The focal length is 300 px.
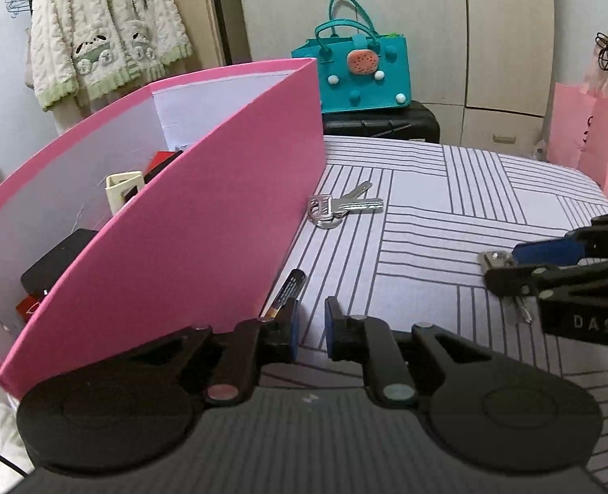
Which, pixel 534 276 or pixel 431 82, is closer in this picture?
pixel 534 276

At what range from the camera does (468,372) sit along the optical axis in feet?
0.21

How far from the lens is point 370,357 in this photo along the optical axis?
0.257ft

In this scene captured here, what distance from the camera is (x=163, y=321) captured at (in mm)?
94

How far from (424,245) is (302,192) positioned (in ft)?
0.33

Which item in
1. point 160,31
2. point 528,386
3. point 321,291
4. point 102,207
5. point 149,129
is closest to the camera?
point 528,386

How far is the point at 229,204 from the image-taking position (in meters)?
0.13

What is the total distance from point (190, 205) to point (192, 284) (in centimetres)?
3.0

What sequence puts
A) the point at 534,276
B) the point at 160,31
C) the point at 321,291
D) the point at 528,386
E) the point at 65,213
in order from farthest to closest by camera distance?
the point at 160,31
the point at 65,213
the point at 321,291
the point at 534,276
the point at 528,386

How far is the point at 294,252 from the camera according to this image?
21.3cm

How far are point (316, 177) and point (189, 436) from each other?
0.794 ft

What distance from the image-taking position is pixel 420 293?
174 millimetres

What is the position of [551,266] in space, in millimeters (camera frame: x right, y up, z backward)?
(128, -12, -116)

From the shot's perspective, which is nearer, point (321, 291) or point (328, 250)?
point (321, 291)

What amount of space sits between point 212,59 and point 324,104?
1.832 feet

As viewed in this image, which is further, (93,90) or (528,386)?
(93,90)

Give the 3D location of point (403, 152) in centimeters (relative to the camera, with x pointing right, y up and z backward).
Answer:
(10.9, 10.3, -30.6)

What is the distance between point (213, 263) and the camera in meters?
0.12

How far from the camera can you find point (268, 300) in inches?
7.19

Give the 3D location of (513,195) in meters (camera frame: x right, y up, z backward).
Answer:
(0.199, 0.047, -0.233)

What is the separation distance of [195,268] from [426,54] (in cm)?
95.9

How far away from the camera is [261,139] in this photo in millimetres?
149

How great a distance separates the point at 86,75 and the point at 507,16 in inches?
50.64
